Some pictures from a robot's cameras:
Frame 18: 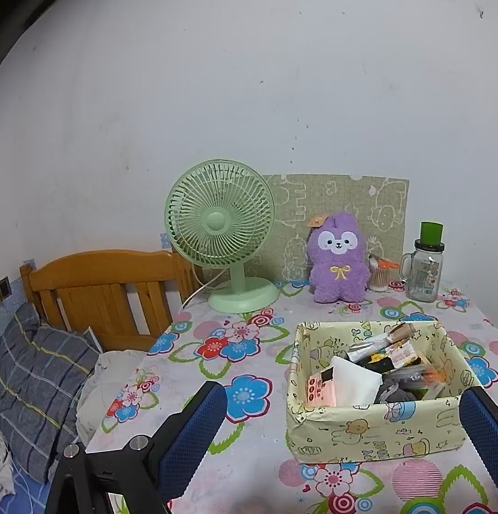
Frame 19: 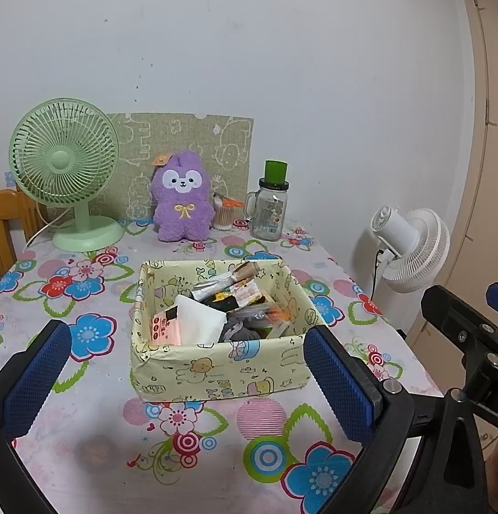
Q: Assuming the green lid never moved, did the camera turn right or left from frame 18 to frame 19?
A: Right
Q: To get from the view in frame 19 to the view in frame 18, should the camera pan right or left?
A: Left
